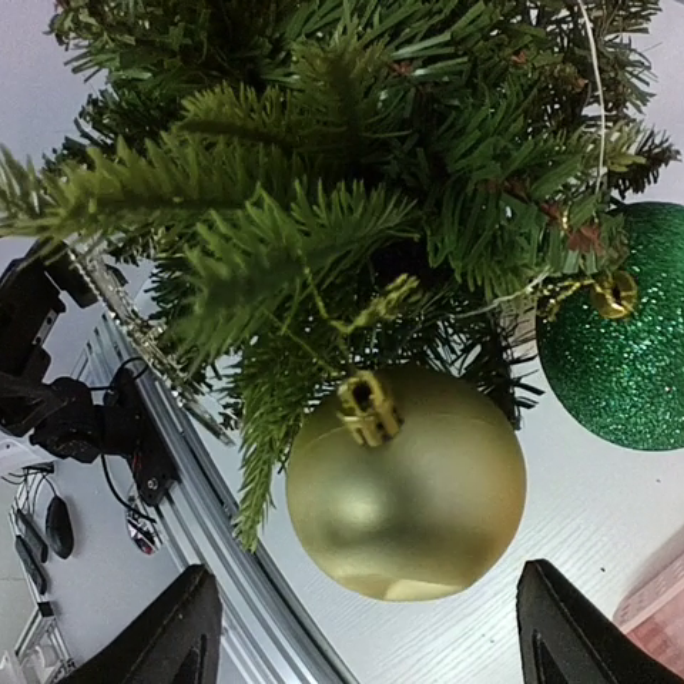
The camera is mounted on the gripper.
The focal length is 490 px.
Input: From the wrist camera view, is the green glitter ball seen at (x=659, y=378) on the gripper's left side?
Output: nope
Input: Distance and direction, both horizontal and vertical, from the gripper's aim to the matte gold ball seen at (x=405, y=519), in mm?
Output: right 7; up 15
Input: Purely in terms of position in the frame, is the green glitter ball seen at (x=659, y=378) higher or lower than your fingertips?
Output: higher
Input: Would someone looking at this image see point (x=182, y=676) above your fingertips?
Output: nope
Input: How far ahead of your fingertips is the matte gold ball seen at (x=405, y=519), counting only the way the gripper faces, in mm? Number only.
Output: 8
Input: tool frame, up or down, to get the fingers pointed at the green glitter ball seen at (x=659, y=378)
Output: up
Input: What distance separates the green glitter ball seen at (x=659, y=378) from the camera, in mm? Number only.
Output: 110
